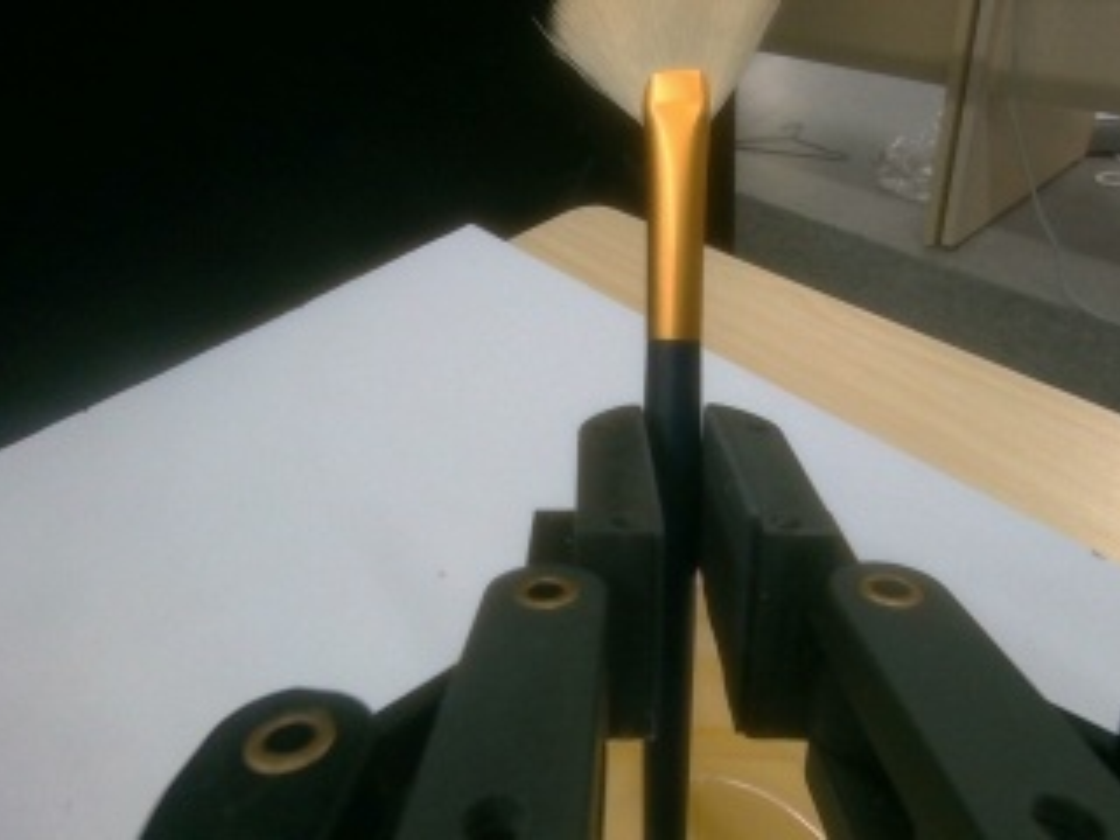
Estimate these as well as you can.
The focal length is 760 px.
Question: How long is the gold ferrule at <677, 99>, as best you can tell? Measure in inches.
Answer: About 1.2 inches, I think.

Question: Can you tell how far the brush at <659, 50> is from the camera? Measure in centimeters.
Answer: Maybe 8.7 centimeters.

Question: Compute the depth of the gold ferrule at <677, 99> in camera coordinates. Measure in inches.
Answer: 3.3 inches, roughly.

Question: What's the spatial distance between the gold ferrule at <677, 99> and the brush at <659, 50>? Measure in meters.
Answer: They're about 0.007 meters apart.

